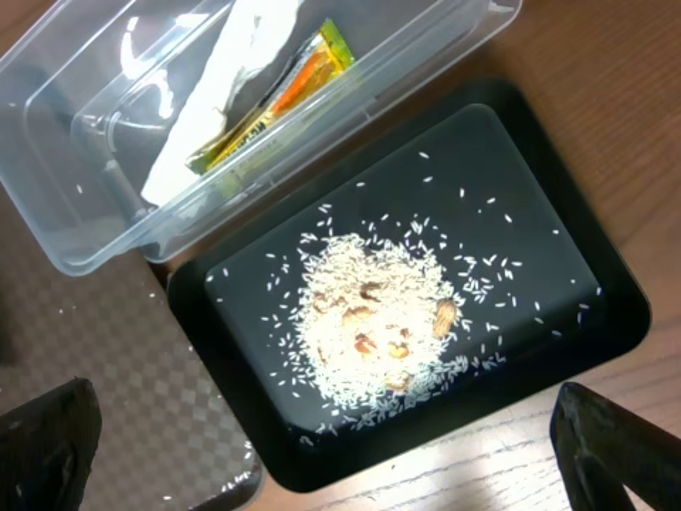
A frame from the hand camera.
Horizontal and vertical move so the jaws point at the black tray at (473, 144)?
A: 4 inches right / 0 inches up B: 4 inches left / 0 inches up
A
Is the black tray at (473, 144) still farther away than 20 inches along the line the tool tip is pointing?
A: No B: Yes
A
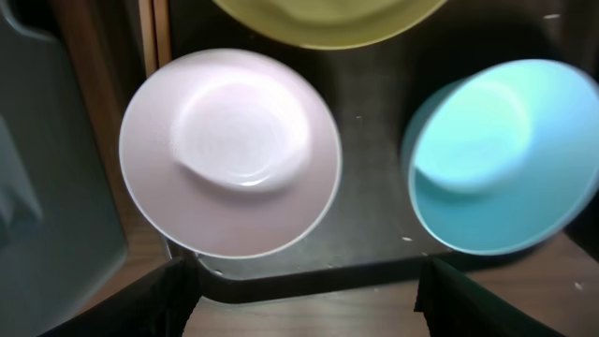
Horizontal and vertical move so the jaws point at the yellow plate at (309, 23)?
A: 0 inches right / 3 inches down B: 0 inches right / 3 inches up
B
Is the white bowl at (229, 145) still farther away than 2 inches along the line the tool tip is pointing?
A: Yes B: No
A
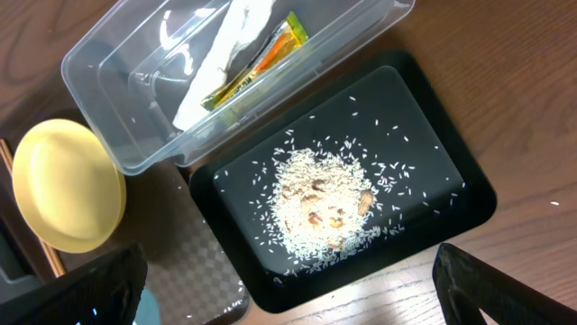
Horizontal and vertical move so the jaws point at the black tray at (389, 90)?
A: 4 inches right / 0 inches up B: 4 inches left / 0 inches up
A
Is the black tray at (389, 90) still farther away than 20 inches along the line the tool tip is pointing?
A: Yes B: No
B
